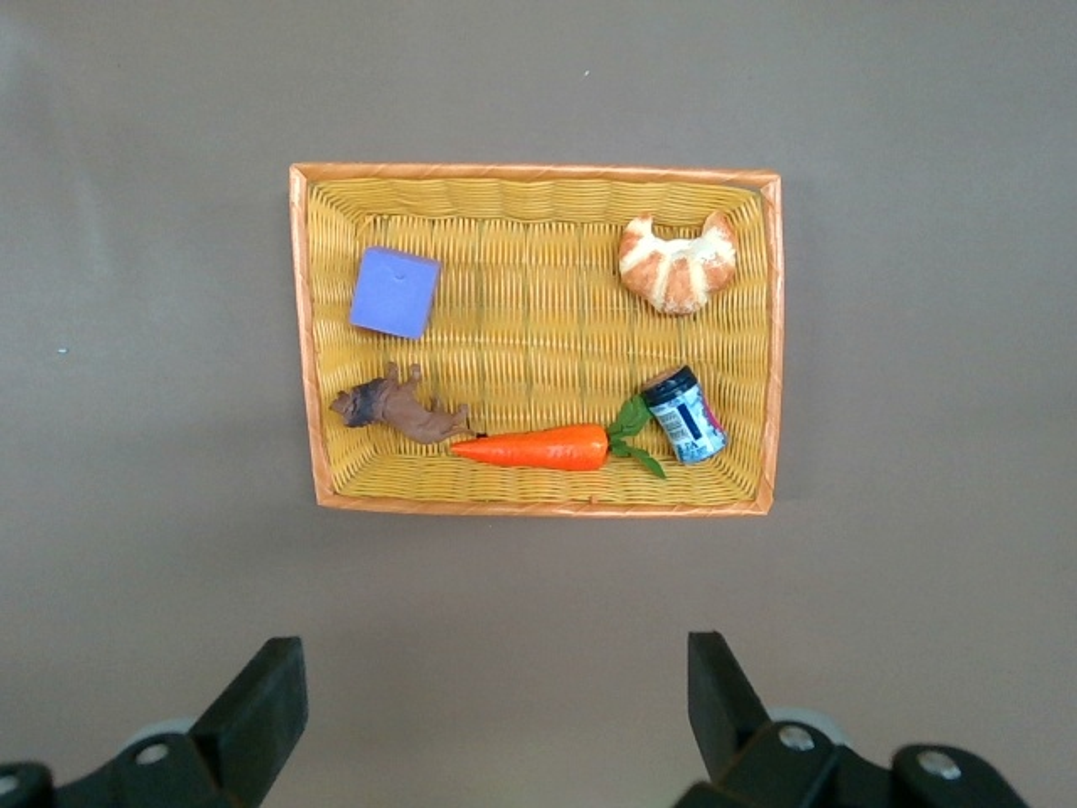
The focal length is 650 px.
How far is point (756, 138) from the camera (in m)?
0.574
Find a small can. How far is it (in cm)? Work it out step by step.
Position in the image: (675, 399)
Edge pixels: (662, 374), (705, 458)
Apparent size = √((705 - 662)² + (458 - 374)²) = 94 px
True size ≈ 8.2 cm
Depth = focal length · true size / apparent size = 650 · 8.2 / 94 = 56.7 cm
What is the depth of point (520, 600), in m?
0.629
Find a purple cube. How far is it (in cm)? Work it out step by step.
Position in the image: (397, 281)
Edge pixels: (384, 332), (403, 253)
Apparent size = √((403 - 384)² + (332 - 253)²) = 81 px
True size ≈ 6.5 cm
Depth = focal length · true size / apparent size = 650 · 6.5 / 81 = 52.2 cm
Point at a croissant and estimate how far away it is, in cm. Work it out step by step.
Position in the image: (675, 276)
Edge pixels: (620, 263), (734, 263)
Apparent size = 734 - 620 = 114 px
True size ≈ 9.5 cm
Depth = focal length · true size / apparent size = 650 · 9.5 / 114 = 54.2 cm
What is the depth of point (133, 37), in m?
0.564
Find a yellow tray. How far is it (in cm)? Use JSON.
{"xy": [541, 340], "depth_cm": 59.7}
